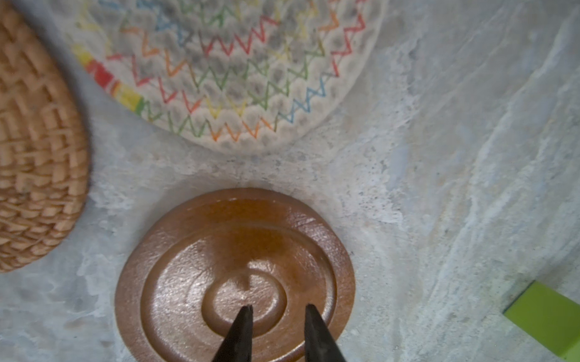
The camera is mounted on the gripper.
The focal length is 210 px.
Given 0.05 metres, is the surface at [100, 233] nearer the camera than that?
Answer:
no
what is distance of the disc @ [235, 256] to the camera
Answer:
91 millimetres
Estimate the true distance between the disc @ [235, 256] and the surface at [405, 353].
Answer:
142 millimetres
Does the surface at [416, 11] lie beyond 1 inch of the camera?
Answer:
yes
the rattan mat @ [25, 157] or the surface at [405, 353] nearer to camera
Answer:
the rattan mat @ [25, 157]
